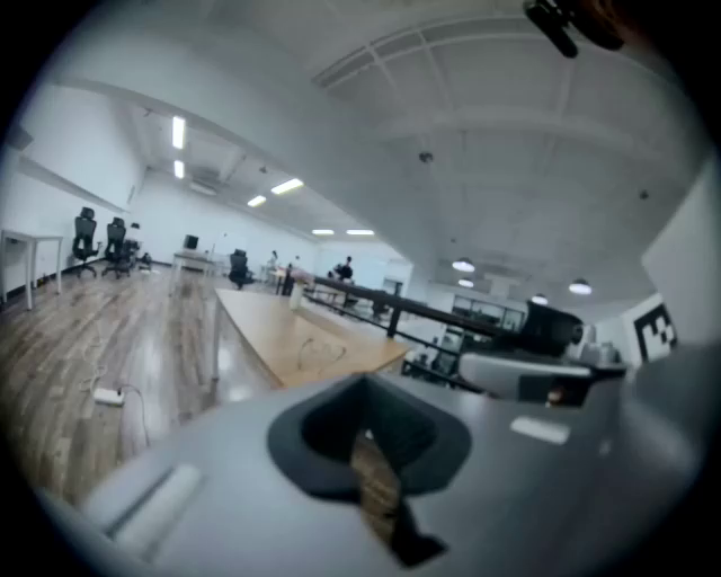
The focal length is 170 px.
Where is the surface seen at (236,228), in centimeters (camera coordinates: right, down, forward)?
(-404.4, -197.0, 458.8)

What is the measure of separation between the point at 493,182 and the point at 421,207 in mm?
1765

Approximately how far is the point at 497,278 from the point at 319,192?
5863 mm

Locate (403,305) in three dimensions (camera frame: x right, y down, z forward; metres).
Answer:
(0.284, 0.113, 1.102)

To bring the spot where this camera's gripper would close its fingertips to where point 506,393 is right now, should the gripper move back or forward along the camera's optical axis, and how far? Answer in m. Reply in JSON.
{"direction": "back", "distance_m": 0.023}

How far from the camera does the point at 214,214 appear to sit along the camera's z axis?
3999 mm

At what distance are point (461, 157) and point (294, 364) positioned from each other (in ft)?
10.97

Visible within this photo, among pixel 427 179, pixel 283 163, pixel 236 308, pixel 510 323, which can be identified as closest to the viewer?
pixel 236 308

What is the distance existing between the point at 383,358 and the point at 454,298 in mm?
6110

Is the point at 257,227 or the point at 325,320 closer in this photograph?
the point at 325,320

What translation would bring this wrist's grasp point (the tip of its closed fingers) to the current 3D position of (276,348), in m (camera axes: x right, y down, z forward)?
(-0.295, 0.151, 0.415)

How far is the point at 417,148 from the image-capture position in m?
2.21

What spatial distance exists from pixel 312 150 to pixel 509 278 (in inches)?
249.74

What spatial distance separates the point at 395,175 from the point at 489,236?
3.03 m

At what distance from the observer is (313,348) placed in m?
0.62

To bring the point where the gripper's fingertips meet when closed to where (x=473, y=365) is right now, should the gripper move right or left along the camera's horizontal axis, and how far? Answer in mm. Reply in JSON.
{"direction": "right", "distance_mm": 81}

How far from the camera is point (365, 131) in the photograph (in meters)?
2.05

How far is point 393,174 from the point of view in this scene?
2.86 meters

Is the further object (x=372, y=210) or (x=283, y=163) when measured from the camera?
(x=372, y=210)

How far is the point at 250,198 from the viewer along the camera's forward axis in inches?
180.42

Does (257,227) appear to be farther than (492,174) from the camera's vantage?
Yes

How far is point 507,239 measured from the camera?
3604 millimetres

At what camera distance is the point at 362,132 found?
2076 millimetres

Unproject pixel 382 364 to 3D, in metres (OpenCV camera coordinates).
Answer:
(0.084, 0.296, 0.627)

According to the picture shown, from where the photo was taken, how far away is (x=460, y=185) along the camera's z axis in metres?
2.69

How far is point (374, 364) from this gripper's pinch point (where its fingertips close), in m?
0.56

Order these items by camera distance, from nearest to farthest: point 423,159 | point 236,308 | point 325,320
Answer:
point 236,308 → point 325,320 → point 423,159
